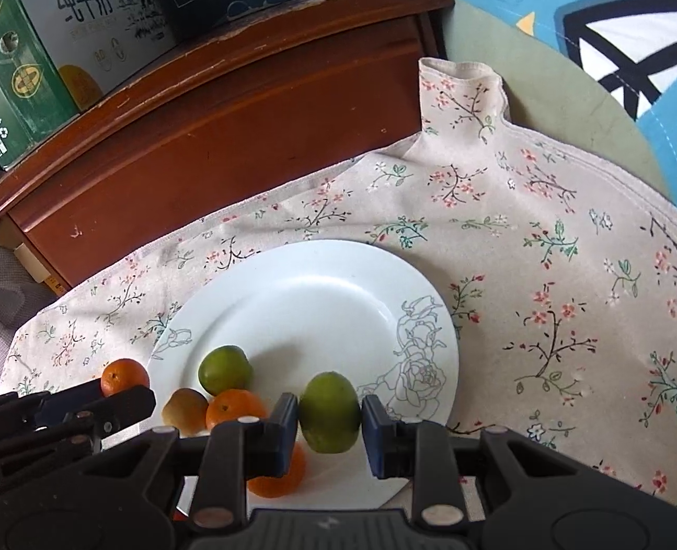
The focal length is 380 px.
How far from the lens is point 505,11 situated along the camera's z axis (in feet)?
0.615

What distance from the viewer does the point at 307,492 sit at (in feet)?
0.546

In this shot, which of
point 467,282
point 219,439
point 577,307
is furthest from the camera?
point 467,282

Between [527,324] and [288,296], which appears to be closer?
[527,324]

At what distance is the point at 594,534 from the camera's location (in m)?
0.042

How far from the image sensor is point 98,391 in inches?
7.26

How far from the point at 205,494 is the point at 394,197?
0.927 feet

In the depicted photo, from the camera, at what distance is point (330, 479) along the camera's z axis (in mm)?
170

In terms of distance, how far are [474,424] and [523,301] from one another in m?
0.085

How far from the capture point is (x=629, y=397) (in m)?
0.153

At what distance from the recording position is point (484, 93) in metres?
0.251

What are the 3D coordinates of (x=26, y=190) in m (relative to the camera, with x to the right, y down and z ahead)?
(-0.283, -0.086, 0.266)

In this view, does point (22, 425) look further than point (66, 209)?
No

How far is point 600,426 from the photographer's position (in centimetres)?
14.9

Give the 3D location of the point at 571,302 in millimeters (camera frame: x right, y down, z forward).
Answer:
(142, 14, 207)

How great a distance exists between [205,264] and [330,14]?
22.9cm

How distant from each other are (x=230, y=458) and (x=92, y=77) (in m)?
0.347

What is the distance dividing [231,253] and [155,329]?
3.52 inches

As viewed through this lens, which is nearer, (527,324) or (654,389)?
(654,389)

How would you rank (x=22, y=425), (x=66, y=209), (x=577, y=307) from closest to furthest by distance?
(x=22, y=425) < (x=577, y=307) < (x=66, y=209)

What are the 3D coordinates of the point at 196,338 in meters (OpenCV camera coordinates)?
(-0.100, 0.044, 0.259)

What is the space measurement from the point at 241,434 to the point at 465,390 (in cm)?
14.0

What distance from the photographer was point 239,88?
0.284 metres
